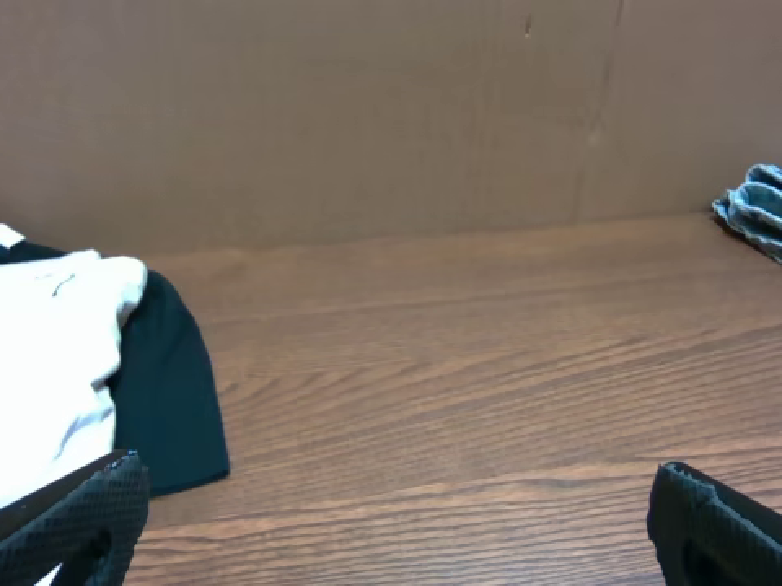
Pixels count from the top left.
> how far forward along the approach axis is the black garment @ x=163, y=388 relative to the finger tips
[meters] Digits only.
0.227
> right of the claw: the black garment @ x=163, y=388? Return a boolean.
false
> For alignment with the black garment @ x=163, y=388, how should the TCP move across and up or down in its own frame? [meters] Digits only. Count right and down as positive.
(-0.165, 0.145)
